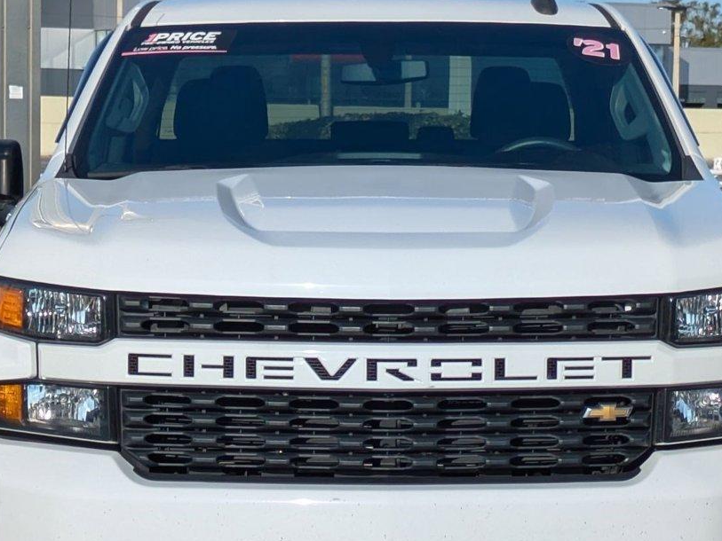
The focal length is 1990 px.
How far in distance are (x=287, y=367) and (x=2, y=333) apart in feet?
2.26

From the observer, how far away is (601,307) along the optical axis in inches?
169

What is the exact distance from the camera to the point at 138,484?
4.25 meters

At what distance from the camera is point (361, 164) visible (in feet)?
17.9

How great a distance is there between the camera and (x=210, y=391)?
428cm

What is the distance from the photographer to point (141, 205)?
4.73 metres

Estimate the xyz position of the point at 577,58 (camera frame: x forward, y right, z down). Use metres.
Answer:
(6.05, 0.66, -0.64)

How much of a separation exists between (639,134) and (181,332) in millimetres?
1960

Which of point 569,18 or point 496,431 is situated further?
point 569,18

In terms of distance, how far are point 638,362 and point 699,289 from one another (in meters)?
0.22

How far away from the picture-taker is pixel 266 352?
4.26 meters

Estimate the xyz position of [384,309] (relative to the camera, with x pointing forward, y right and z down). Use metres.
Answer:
(4.26, 0.05, 0.08)

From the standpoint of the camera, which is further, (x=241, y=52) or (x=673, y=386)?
(x=241, y=52)

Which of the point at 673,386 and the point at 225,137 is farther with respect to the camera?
the point at 225,137

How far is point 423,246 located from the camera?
14.3 feet

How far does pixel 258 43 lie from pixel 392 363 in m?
1.99

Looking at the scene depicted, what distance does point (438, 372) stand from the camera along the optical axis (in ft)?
14.0

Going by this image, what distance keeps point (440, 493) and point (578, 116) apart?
191 cm

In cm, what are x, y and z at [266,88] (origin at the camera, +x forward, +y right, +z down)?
(581, -27, -53)

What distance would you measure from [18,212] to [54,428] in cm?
80

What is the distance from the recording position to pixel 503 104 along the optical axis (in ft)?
19.2
